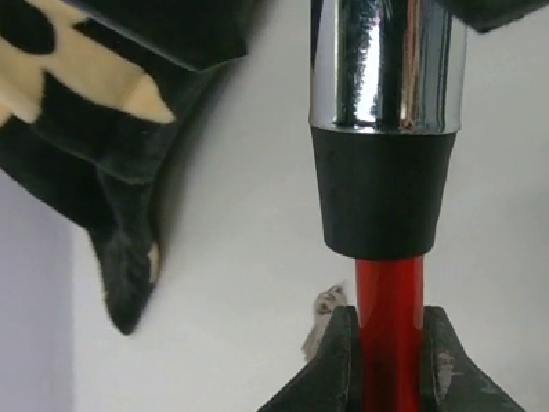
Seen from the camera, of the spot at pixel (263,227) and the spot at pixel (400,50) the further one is the spot at pixel (263,227).
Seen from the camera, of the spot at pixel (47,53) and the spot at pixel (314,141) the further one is the spot at pixel (47,53).
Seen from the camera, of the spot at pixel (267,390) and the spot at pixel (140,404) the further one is the spot at pixel (140,404).
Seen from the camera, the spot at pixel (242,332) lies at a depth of 40 centimetres.
